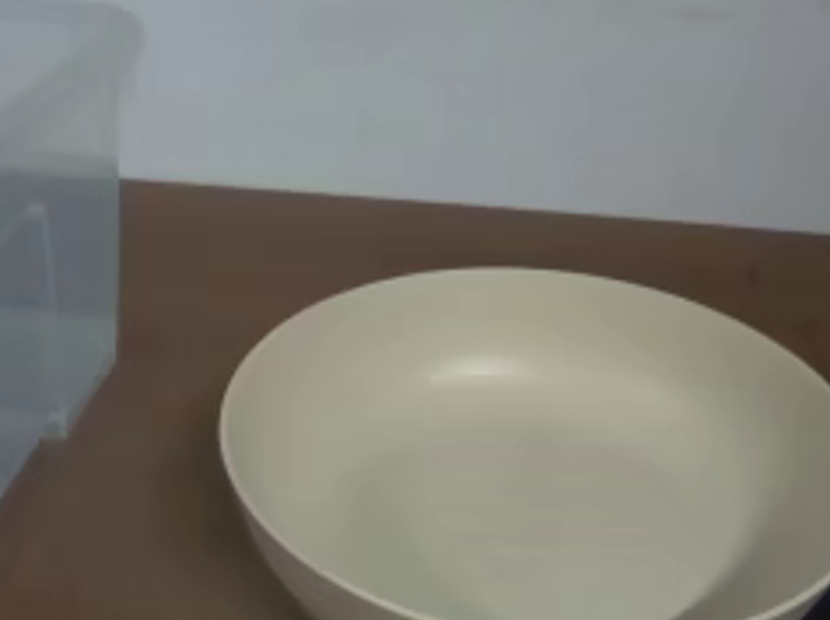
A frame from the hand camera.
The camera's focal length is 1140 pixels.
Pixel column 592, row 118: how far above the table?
53 mm
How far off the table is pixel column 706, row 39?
99 mm
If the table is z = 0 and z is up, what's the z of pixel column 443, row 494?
0 mm
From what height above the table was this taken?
247 mm
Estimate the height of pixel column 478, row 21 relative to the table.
99 mm
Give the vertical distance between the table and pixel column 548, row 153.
32 mm
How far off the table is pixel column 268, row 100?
48 mm
